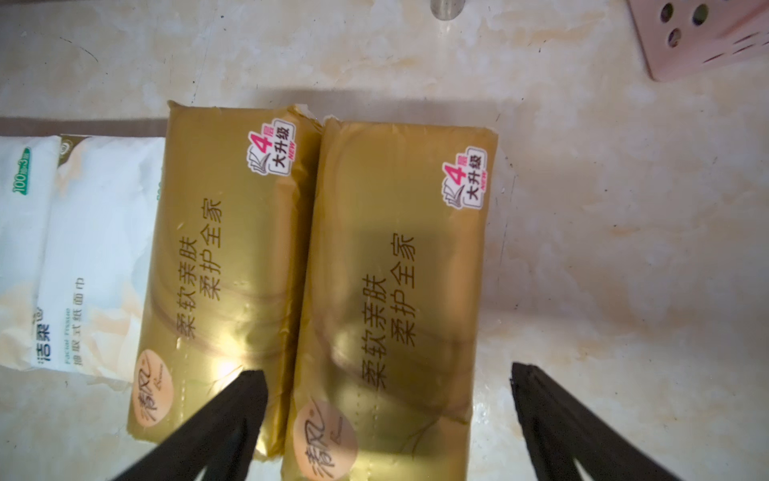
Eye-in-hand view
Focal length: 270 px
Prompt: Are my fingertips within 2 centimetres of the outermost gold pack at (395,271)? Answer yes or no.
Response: no

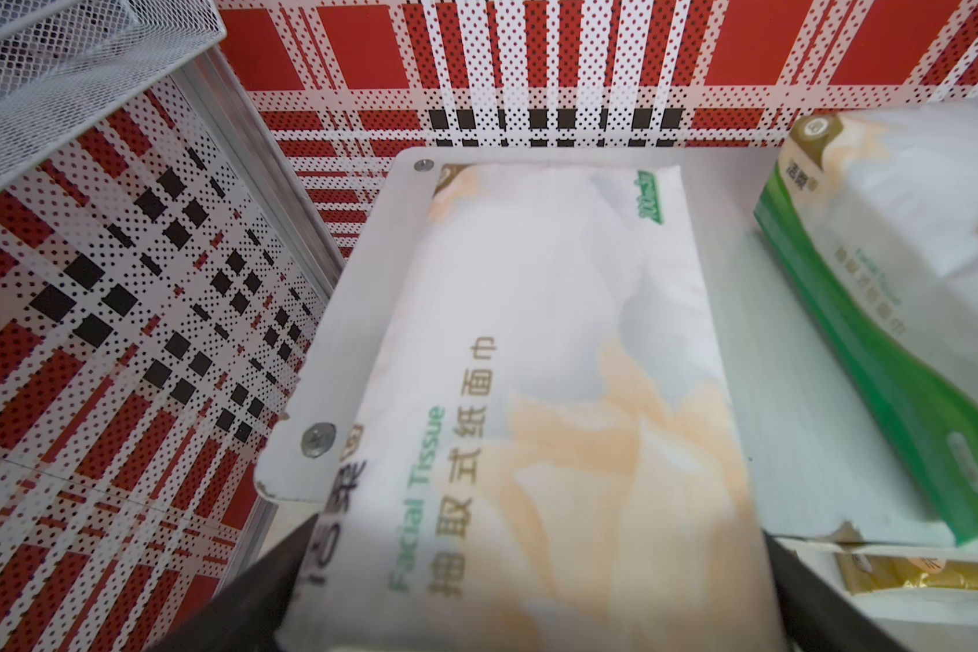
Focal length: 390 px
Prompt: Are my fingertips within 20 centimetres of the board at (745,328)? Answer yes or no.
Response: yes

